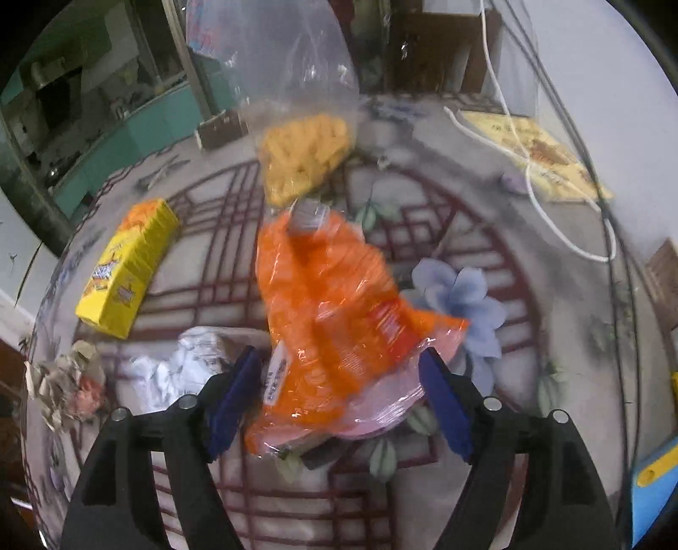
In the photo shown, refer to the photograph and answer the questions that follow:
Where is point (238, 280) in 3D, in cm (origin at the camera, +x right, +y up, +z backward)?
(-7.3, 0.4, -17.9)

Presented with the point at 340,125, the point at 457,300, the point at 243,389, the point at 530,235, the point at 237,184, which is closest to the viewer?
the point at 243,389

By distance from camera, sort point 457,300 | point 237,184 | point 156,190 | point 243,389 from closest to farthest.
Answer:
point 243,389
point 457,300
point 237,184
point 156,190

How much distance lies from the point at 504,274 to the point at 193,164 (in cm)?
39.6

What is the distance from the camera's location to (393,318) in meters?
0.112

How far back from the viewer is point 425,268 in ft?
0.544

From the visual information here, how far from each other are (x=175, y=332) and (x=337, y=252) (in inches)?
5.40

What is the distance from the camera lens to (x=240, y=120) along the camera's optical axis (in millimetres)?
302

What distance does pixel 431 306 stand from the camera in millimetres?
151

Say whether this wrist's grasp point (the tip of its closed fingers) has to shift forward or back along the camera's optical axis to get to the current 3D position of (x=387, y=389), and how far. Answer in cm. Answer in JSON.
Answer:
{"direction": "back", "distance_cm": 2.3}

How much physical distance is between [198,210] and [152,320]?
125 millimetres

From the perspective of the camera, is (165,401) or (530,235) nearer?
(165,401)

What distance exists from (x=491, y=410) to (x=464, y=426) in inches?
0.41

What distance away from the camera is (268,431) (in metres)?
0.099

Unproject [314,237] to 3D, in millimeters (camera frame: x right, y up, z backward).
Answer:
(-12, 23, -120)

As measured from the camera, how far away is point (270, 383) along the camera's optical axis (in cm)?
10.1

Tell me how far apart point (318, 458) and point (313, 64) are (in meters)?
0.282

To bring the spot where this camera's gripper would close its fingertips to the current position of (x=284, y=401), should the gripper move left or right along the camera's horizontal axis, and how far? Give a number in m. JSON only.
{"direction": "left", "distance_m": 0.024}

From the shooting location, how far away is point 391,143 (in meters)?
0.259

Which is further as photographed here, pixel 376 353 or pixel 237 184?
pixel 237 184

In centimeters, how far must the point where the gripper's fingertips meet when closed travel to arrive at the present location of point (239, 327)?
7.3

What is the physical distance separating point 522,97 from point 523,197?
0.304 m

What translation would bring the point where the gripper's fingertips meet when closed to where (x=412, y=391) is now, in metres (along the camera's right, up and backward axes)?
(0.031, -0.011, 0.023)

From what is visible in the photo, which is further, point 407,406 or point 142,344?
point 142,344

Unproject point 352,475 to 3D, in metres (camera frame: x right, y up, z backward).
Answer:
(0.006, -0.096, -0.106)

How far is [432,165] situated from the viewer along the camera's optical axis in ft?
0.750

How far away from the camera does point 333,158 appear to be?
0.688 feet
